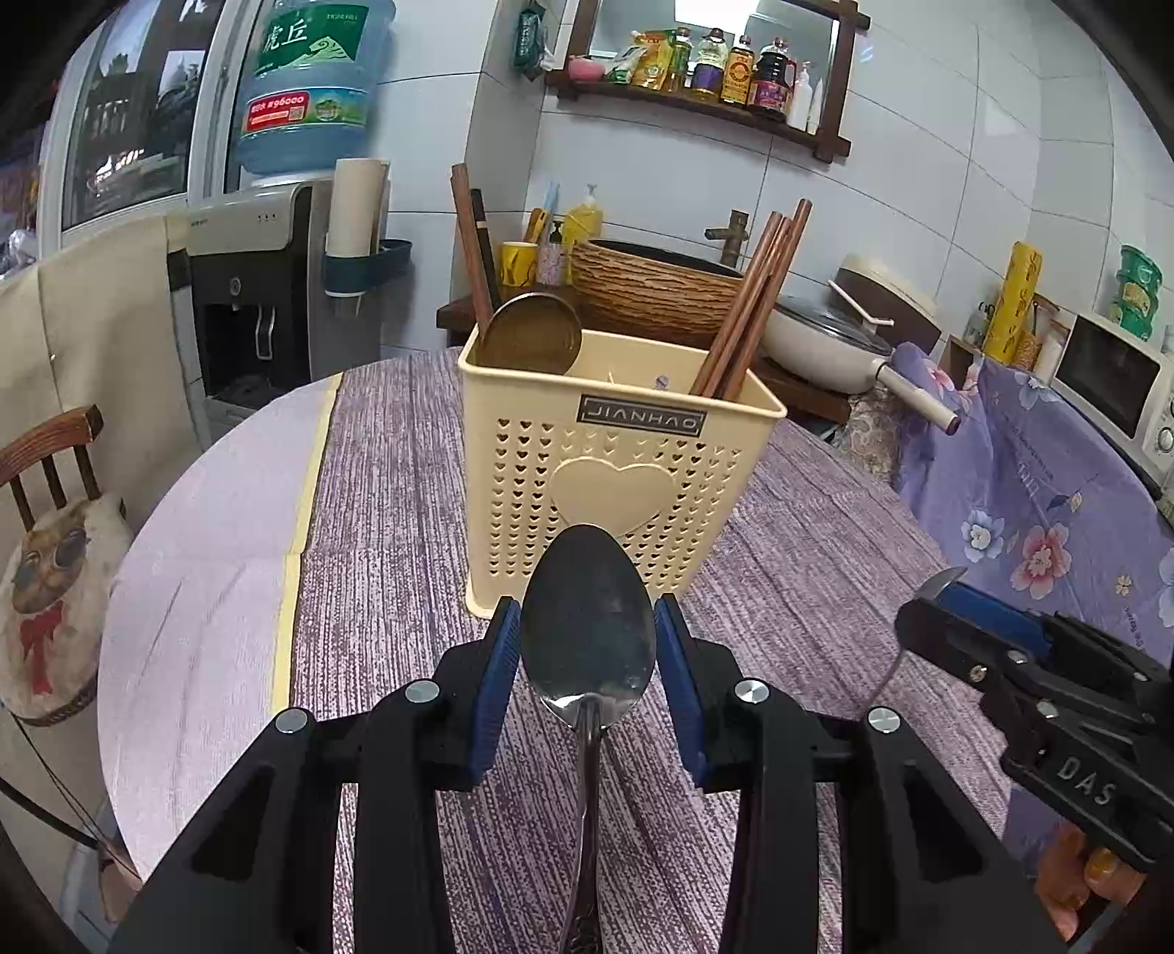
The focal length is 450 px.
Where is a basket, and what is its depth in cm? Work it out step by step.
Pixel: (613, 445)
Opposite edges: (465, 475), (754, 466)
Size in the image = √((754 - 465)² + (475 - 466)²) = 289 px
True size ≈ 13.1 cm
Depth = focal length · true size / size in the image = 450 · 13.1 / 289 = 20.4 cm
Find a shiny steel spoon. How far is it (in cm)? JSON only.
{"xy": [588, 634], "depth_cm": 11.3}
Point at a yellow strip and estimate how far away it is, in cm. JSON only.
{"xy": [283, 654], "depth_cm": 19.8}
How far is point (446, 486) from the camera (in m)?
0.344
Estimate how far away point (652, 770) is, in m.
0.194
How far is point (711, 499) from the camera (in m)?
0.211
